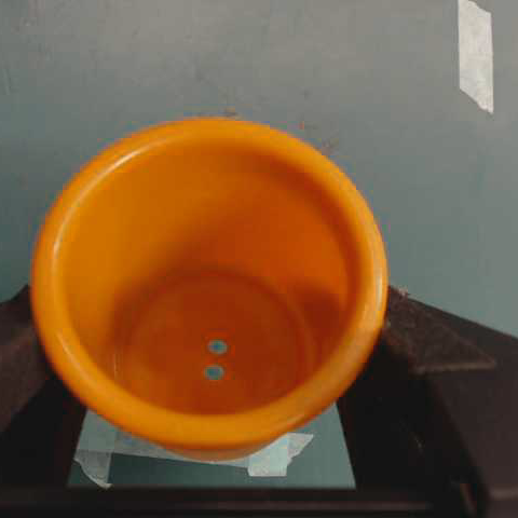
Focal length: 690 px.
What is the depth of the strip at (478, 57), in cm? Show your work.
Real span ≈ 1.3 cm
Endpoints: (458, 57), (494, 57)
Span in pixels = 494 - 458 = 36 px
Depth = focal length × real span / span in pixels = 690 × 1.3 / 36 = 24.9 cm
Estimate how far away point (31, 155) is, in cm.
23.1
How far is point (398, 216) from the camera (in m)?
0.230
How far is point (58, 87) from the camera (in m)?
0.236
